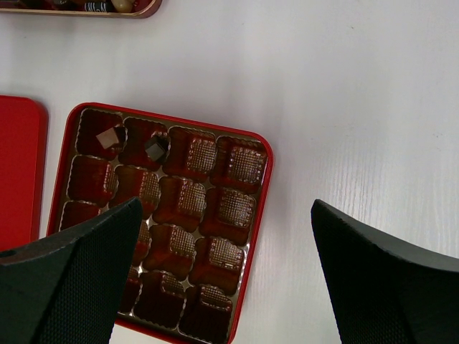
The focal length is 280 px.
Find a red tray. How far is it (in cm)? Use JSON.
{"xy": [203, 193], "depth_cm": 27.0}
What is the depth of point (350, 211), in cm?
25.7
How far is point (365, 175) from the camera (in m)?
0.25
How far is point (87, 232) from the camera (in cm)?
9.6
